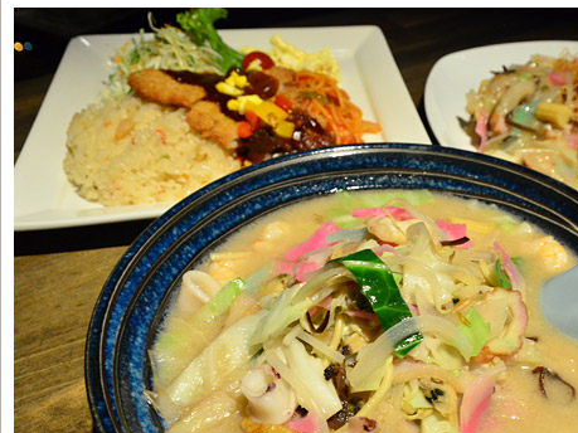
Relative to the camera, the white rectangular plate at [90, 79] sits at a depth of 49.7cm.
